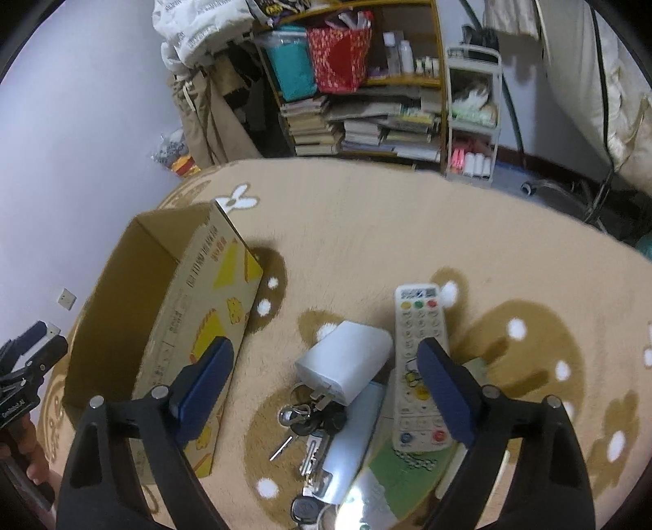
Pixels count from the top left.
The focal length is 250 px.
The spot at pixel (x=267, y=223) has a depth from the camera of 33.4 centimetres.
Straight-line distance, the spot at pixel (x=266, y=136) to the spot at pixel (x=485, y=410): 131.3 centimetres.
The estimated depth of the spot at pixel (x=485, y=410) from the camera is 6.0 centimetres.
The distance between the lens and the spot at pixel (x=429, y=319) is 19.3 centimetres.
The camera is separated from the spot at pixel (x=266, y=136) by 110.5 centimetres.
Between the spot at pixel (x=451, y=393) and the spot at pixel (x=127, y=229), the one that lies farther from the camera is the spot at pixel (x=127, y=229).
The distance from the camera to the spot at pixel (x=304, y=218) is 32.4 centimetres.
